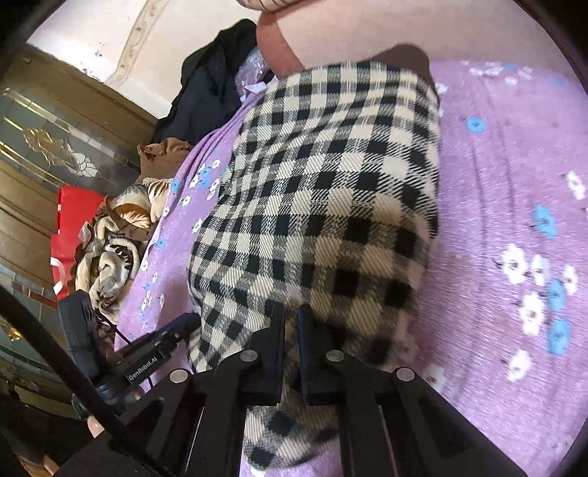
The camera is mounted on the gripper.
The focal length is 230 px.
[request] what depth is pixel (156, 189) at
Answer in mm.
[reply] 448 mm
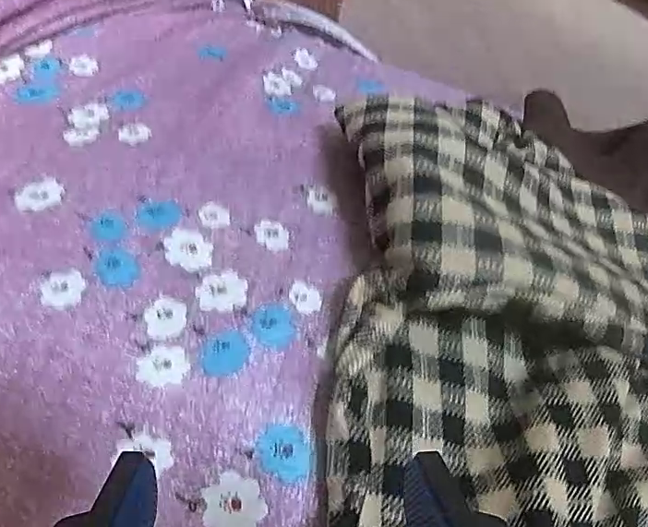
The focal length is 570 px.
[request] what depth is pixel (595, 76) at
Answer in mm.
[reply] 512 mm
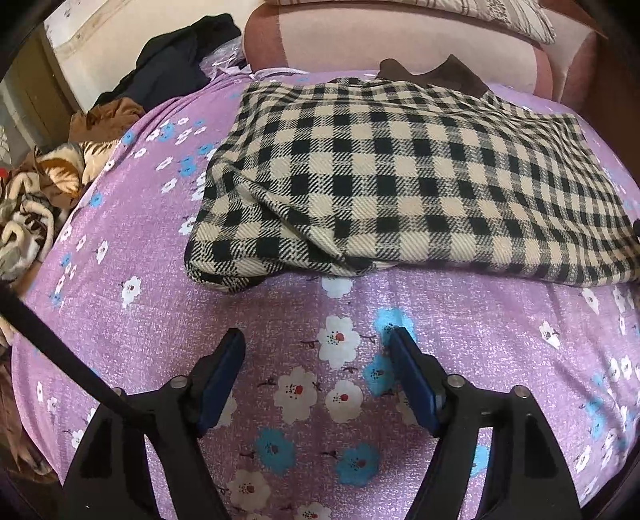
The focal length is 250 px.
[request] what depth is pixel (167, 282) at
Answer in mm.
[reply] 152 mm
